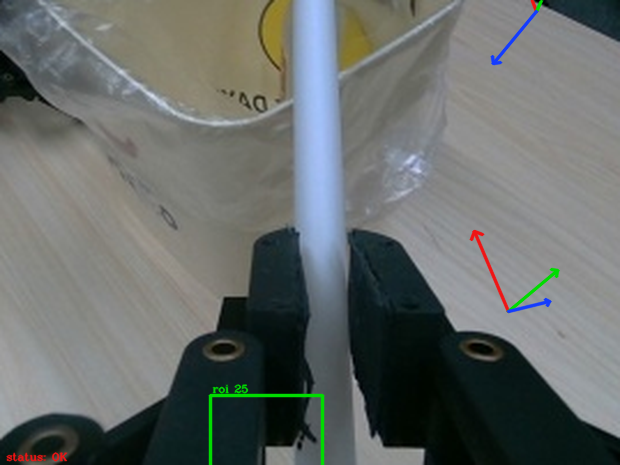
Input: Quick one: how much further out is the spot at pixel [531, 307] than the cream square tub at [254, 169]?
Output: 11.3 centimetres.
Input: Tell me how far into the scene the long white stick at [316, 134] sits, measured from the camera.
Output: 11.9 centimetres.
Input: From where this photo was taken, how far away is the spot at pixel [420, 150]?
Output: 25.3 centimetres.
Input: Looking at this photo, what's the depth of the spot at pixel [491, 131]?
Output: 38.4 centimetres.
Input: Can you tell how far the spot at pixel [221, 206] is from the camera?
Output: 19.9 centimetres.
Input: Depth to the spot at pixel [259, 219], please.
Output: 21.3 centimetres.
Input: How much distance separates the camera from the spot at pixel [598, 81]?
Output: 43.1 centimetres.
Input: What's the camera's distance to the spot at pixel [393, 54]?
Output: 19.9 centimetres.
